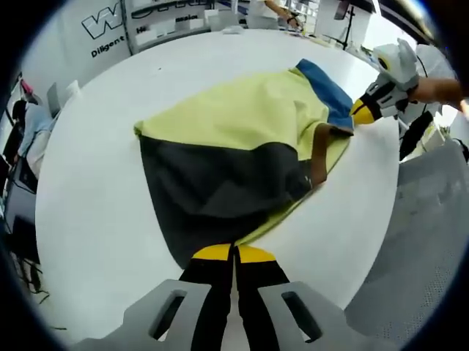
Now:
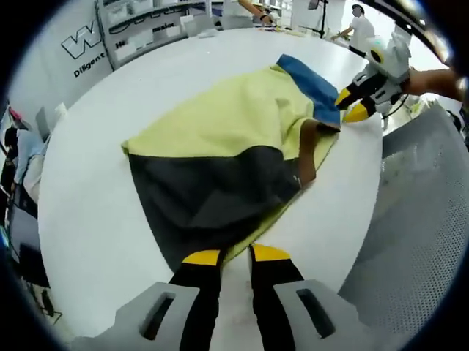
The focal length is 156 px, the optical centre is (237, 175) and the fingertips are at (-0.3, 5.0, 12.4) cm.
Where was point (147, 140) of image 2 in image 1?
[161, 124]
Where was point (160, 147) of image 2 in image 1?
[174, 132]
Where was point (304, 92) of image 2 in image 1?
[321, 98]
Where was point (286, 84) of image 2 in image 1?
[304, 88]
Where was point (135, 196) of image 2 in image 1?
[143, 179]
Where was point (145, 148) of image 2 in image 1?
[158, 132]
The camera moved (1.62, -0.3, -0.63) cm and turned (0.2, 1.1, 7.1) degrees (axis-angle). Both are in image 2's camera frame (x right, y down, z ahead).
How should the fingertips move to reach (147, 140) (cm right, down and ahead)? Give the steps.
Same point in image 1: (161, 124)
Lens distortion: too large to triangulate
Estimated depth: about 16.2 cm
Right of the camera: about -10.8 cm
Down from the camera: about -4.1 cm
Offset = (right, down, depth) - fingertips = (-10.8, -4.1, 16.2) - (-0.3, 5.0, 12.4) = (-10.5, -9.1, 3.8) cm
Between the fingers? no
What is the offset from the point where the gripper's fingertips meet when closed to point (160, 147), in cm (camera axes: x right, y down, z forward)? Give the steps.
Same point in image 1: (174, 132)
Lens distortion: small
Corrected for the turn = (174, 132) rotated by (-0.2, -1.1, -7.1) degrees = (166, 141)
Disparity in x = 166 - 160 = 6 px, too small to triangulate
Estimated depth: about 15.7 cm
Right of the camera: about -8.6 cm
Down from the camera: about -3.1 cm
Offset = (right, down, depth) - fingertips = (-8.6, -3.1, 15.7) - (-0.3, 5.0, 12.4) = (-8.3, -8.1, 3.3) cm
Between the fingers? no
